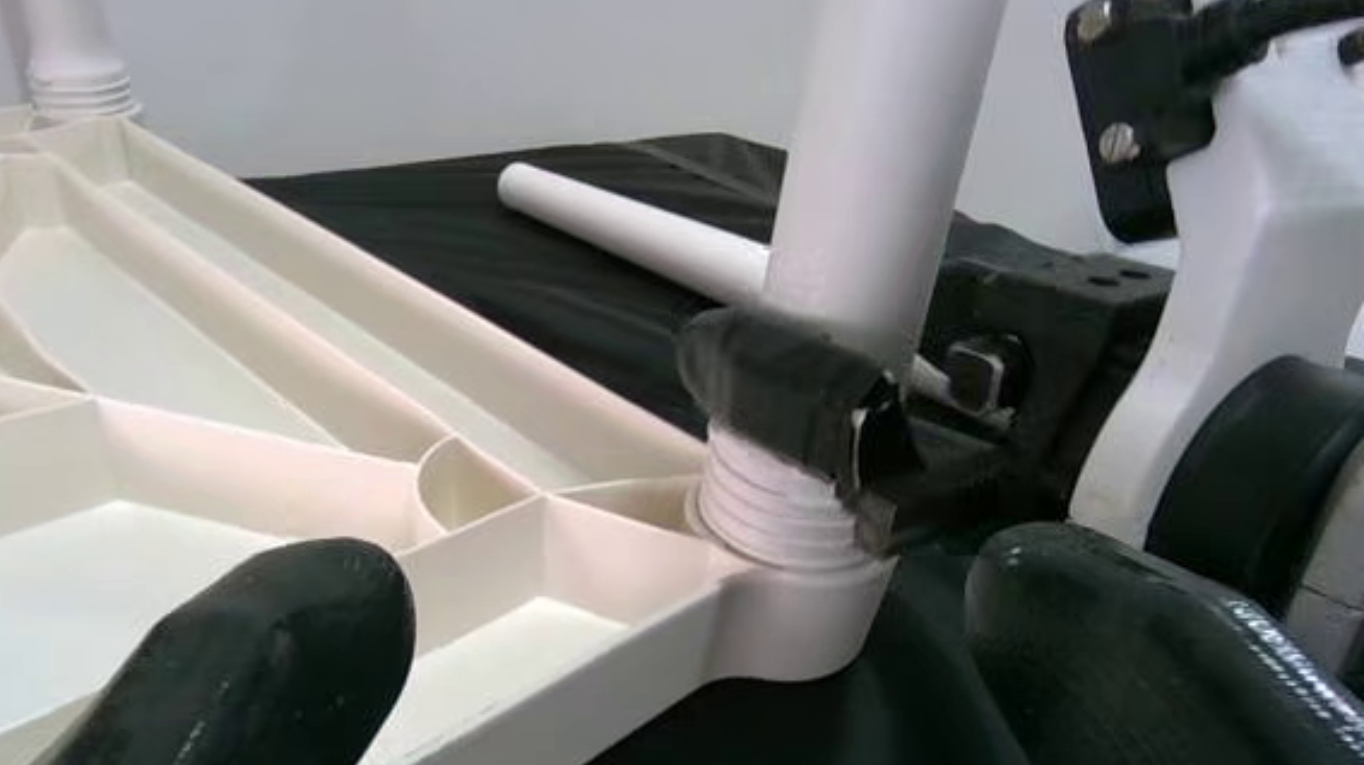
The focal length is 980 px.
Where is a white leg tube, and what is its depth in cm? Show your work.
Location: (78, 78)
Edge pixels: (29, 39), (103, 17)
Size in pixels = √((103 - 29)² + (39 - 17)²) = 77 px
True size ≈ 3.3 cm
Distance from the camera = focal length × true size / size in pixels = 980 × 3.3 / 77 = 42.0 cm
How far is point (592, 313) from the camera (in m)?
0.38
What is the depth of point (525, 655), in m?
0.21
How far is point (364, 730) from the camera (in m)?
0.09
